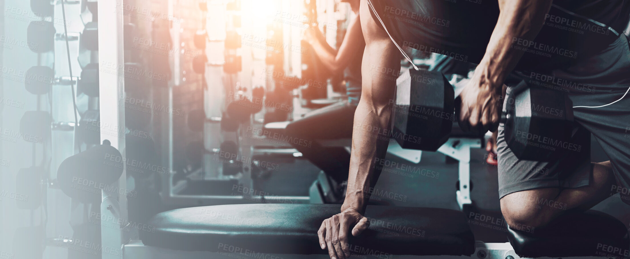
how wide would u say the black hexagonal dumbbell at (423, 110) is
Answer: About 171 mm.
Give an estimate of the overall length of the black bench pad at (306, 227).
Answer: About 710 mm.
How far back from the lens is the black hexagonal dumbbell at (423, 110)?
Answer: About 927 mm.
